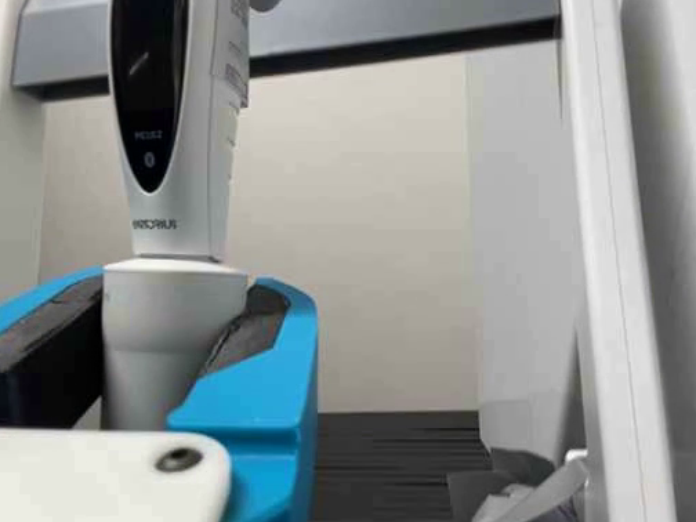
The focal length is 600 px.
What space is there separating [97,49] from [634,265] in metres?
0.25

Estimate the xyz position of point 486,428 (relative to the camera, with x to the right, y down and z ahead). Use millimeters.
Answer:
(124, 150, 542)

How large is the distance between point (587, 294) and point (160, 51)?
0.16 meters

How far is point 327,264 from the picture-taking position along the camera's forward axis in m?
1.01

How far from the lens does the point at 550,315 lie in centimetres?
35.8

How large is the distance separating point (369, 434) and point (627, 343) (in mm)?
529

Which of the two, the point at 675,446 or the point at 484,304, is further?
the point at 484,304

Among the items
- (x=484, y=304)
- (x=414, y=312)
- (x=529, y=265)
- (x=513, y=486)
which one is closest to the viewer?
(x=513, y=486)

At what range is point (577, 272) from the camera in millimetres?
216

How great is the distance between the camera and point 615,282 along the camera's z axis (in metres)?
0.20

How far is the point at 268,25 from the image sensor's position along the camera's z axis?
259 millimetres

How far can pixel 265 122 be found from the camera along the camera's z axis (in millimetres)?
1007

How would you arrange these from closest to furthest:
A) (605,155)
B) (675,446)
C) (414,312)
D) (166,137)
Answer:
(166,137)
(605,155)
(675,446)
(414,312)

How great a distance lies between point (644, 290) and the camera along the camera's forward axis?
7.80 inches

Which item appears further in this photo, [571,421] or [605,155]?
[571,421]

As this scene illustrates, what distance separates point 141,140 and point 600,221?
6.12 inches

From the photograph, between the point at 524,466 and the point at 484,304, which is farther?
the point at 484,304

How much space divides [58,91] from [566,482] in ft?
0.96

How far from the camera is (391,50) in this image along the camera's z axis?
0.25 metres

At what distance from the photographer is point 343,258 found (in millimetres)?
1006

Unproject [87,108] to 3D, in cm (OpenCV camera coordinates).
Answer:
(-45.2, -26.7, 107.1)

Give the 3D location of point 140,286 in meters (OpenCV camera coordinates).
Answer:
(-0.036, 0.004, 0.108)

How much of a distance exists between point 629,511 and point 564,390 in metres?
0.16
